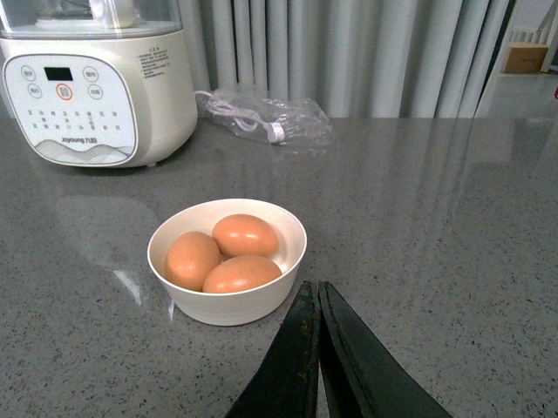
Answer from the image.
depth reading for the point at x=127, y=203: 40.0 centimeters
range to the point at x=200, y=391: 20.8 centimeters
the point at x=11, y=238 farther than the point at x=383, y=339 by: 10.6 centimeters
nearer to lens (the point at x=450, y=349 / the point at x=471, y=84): the point at x=450, y=349
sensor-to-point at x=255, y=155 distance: 51.8 centimeters
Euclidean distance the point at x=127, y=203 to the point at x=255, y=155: 19.8 centimeters
